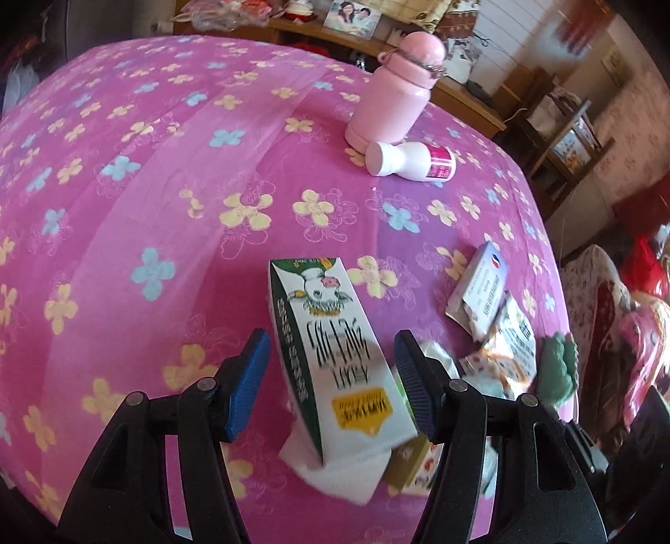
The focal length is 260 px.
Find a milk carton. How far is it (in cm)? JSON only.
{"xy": [352, 410], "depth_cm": 9.9}
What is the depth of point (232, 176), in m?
0.21
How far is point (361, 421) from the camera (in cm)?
9.7
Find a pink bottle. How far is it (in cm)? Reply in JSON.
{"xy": [396, 95], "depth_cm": 21.2}
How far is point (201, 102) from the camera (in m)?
0.25
